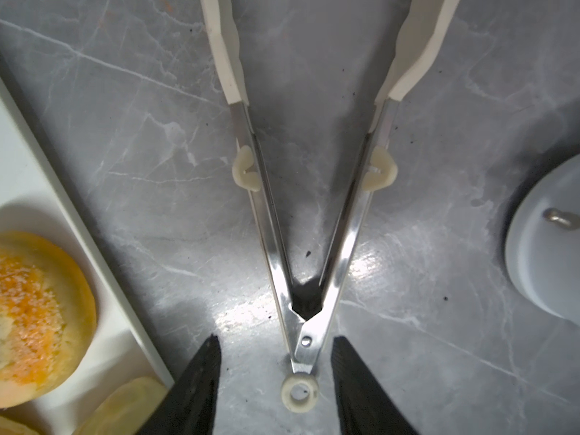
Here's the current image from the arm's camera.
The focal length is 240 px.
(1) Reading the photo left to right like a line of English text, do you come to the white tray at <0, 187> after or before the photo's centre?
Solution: before
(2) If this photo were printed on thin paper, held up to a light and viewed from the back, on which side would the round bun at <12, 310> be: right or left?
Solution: right
